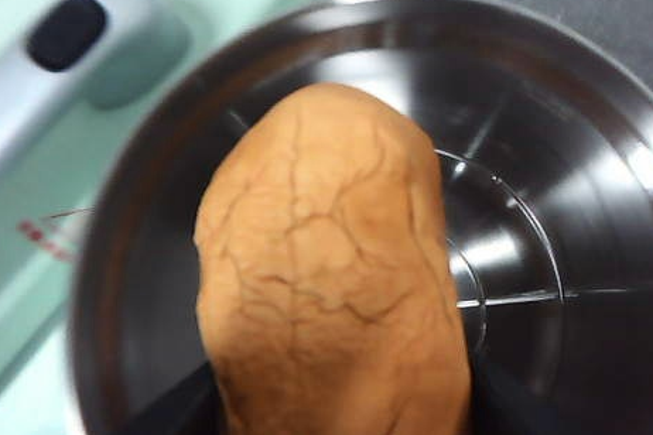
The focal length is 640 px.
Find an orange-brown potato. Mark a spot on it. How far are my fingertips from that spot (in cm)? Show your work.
Where the fingertips would meet: pixel (348, 378), depth ~ 12.3 cm
Orange-brown potato: pixel (334, 311), depth ~ 10.8 cm
Ahead = object depth - fingertip depth = 10.8 - 12.3 = -1.5 cm
Right of the fingertips ~ -0.3 cm
Down from the fingertips ~ -1.5 cm
Straight-line distance = sqrt(ahead**2 + right**2 + down**2) = sqrt((-1.5)**2 + (-0.3)**2 + (-1.5)**2) = 2.1 cm
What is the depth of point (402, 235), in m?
0.113
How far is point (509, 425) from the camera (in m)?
0.093
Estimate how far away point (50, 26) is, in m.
0.165
